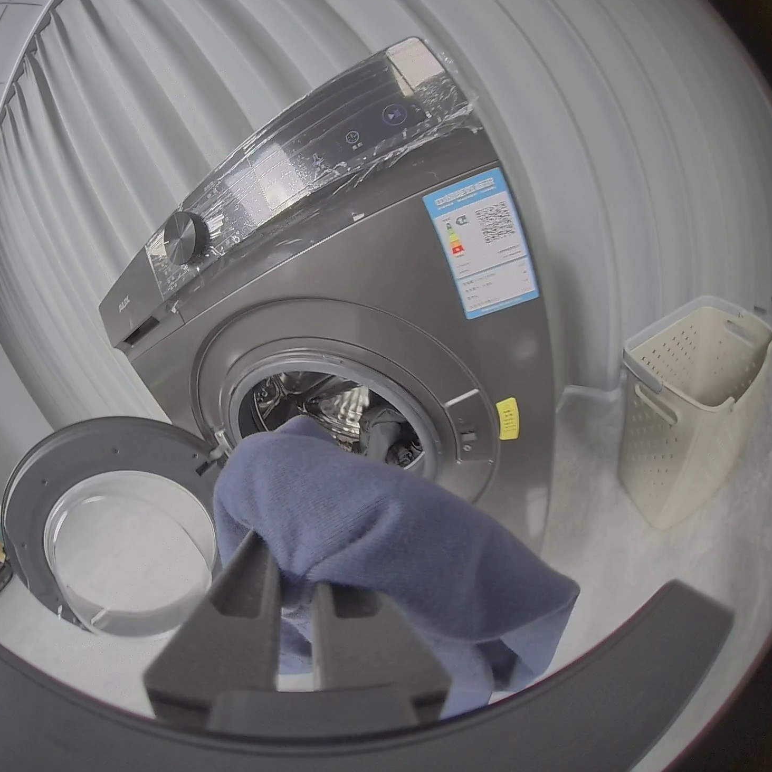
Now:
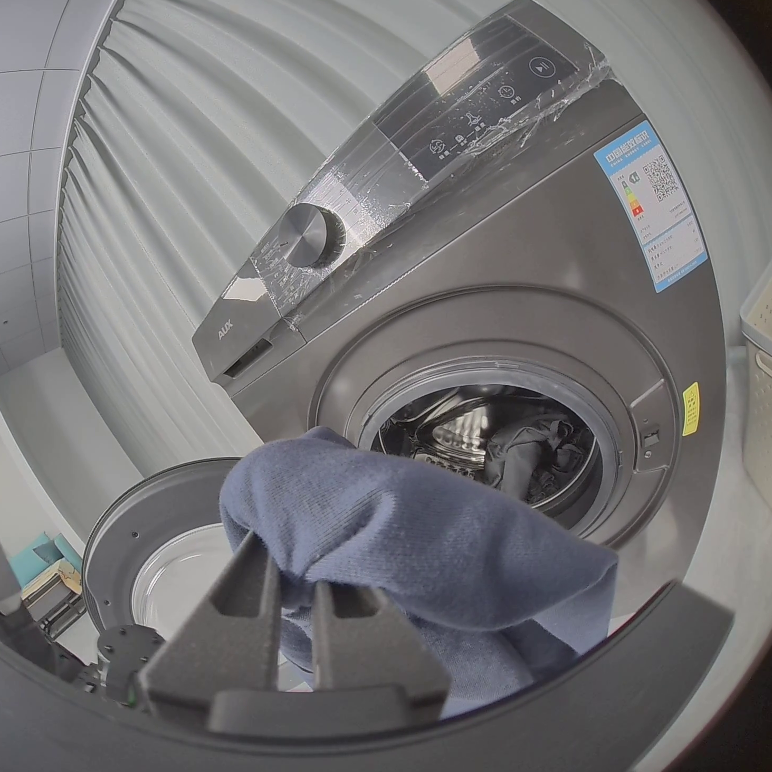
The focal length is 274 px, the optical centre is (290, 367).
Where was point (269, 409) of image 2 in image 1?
[160, 376]
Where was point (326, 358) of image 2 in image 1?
[200, 338]
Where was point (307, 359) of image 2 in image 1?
[186, 337]
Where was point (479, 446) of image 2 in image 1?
[357, 420]
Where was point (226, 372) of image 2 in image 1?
[126, 340]
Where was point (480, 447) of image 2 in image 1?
[358, 421]
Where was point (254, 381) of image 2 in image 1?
[146, 351]
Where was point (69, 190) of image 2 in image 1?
[5, 128]
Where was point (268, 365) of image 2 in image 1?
[157, 338]
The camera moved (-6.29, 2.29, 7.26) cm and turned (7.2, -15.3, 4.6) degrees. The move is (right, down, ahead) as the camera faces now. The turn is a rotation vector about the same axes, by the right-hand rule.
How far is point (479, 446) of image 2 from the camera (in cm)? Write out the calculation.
In image 1: (357, 420)
Lens distortion: too large to triangulate
Depth ≈ 53.2 cm
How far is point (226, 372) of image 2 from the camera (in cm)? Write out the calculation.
In image 1: (126, 340)
Lens distortion: too large to triangulate
Depth ≈ 41.2 cm
